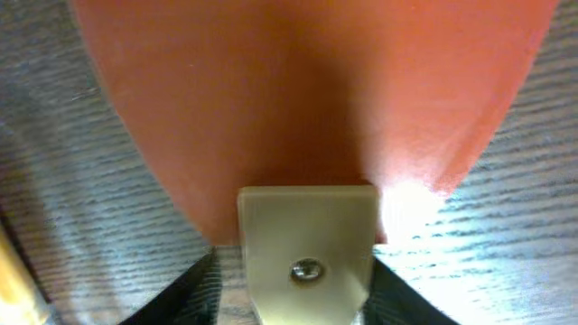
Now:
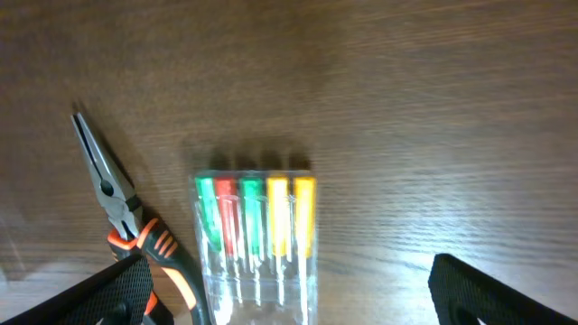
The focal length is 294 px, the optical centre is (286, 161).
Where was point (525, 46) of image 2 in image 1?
out of view
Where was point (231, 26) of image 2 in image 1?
out of view
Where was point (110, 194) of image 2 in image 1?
out of view
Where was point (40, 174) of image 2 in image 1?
out of view
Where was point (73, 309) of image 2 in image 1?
on the gripper
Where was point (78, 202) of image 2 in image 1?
out of view
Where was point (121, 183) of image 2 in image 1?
out of view
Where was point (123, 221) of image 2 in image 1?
out of view
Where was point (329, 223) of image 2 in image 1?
[57, 257]
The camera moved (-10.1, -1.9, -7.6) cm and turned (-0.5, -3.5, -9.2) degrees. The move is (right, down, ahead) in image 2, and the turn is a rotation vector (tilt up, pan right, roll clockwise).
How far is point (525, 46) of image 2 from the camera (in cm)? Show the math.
In image 1: out of view, so can't triangulate
Estimated depth ≈ 13.4 cm
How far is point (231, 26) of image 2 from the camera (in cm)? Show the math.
In image 1: out of view, so can't triangulate
Estimated depth ≈ 14.7 cm
